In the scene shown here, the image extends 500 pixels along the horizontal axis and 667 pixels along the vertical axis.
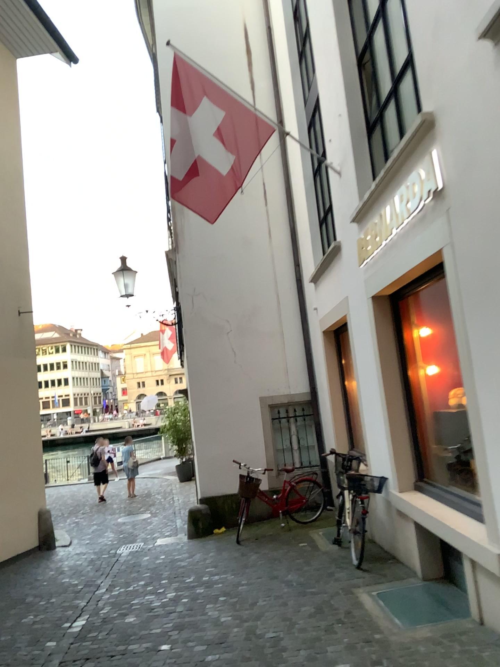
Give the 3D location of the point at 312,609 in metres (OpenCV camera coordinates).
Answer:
(0.51, 2.28, 4.47)

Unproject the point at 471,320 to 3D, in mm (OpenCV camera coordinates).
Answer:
(1360, -35, 3393)

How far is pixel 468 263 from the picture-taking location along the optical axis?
336cm

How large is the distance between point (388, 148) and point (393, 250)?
1066 mm

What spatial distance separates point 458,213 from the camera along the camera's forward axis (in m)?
3.36

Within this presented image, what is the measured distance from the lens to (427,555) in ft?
15.0

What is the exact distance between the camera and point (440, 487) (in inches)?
177

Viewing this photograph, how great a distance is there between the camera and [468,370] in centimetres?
345

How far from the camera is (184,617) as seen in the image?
15.5ft

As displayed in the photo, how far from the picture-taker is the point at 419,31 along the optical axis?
12.2 feet

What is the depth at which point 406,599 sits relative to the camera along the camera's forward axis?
170 inches

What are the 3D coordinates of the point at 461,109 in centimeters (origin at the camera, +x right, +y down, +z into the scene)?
(121, -123, 316)

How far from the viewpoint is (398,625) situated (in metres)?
3.93

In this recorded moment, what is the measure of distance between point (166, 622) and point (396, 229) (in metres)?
3.77
